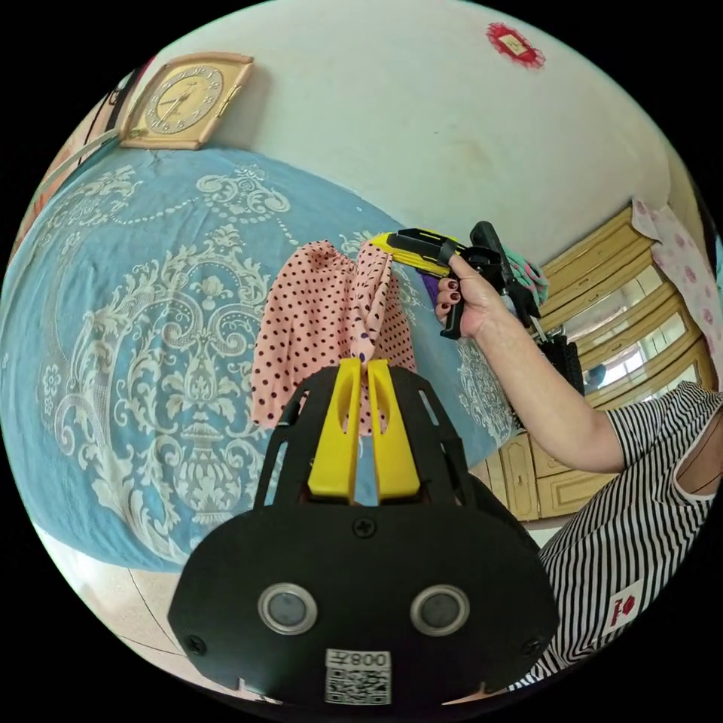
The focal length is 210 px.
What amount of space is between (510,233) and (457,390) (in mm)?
1336

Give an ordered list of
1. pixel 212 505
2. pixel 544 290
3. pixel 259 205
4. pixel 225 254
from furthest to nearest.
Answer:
pixel 544 290
pixel 259 205
pixel 225 254
pixel 212 505

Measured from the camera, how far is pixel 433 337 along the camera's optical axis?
0.64 metres

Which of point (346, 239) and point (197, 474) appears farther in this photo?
point (346, 239)

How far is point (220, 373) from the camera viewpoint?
246 mm

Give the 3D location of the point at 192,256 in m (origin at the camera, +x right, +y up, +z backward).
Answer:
(-0.306, 0.198, -0.268)

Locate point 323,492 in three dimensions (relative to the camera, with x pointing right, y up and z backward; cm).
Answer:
(-1.3, -4.0, -6.1)

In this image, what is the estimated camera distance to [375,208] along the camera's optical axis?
2.685 ft

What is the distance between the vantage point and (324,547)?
1.65 inches

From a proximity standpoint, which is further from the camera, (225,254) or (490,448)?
(490,448)

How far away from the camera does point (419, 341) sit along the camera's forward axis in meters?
0.58

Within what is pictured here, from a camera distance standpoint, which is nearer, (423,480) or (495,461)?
(423,480)

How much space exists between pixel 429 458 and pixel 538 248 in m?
2.07

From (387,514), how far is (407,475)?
1.8 cm

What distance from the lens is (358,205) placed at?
2.384 ft

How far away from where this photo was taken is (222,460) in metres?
0.21

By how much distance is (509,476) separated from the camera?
5.135 ft

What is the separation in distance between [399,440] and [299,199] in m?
0.73

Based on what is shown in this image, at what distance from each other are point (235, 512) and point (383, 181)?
1.19 metres

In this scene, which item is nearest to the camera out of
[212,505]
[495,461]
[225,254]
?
[212,505]

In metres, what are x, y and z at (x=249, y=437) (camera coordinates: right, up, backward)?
(-0.147, -0.088, -0.239)

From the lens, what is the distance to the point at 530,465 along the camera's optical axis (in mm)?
1428

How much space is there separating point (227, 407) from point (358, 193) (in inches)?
40.48
